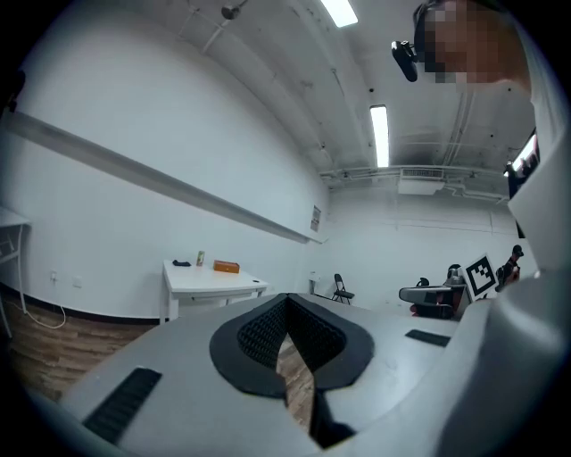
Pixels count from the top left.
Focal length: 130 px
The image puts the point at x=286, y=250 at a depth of 2.59 m.
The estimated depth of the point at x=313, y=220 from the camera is 3.06 m.
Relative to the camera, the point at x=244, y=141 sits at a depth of 1.46 m.
